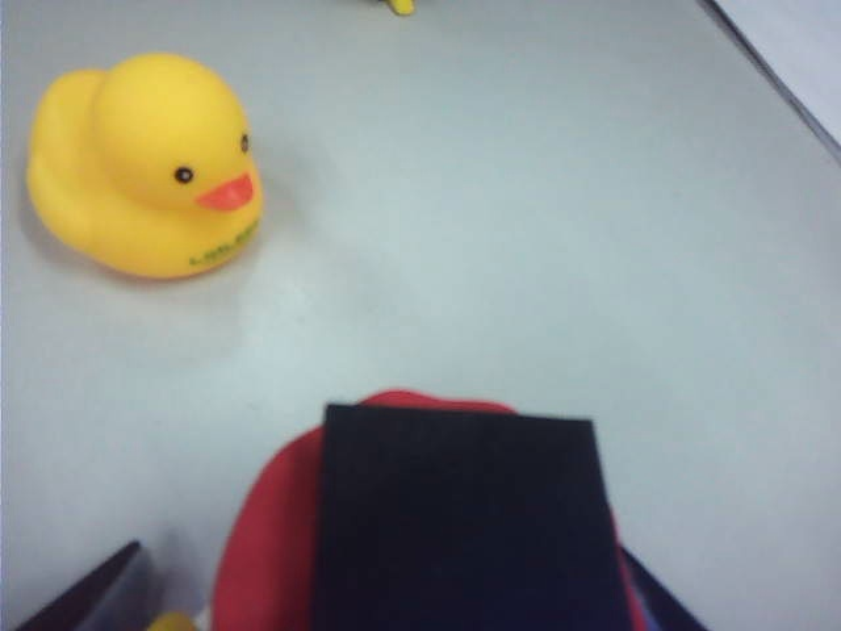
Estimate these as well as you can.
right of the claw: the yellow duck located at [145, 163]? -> Nope
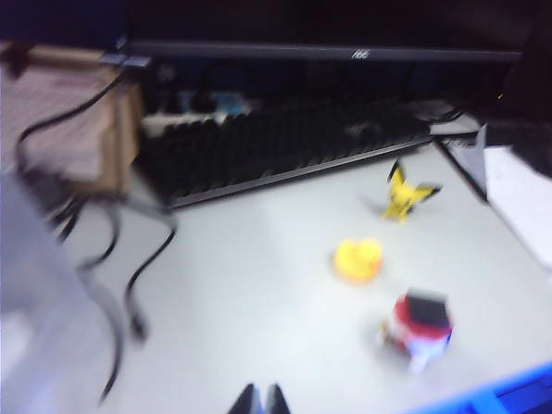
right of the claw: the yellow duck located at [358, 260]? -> Yep
